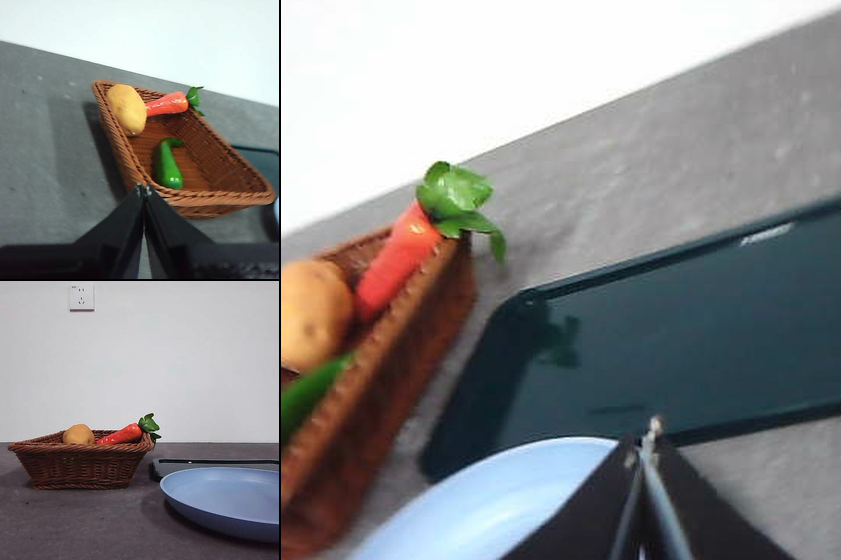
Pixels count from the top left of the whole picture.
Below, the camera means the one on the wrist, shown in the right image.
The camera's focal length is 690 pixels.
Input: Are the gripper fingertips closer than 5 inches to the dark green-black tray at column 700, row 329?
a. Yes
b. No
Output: b
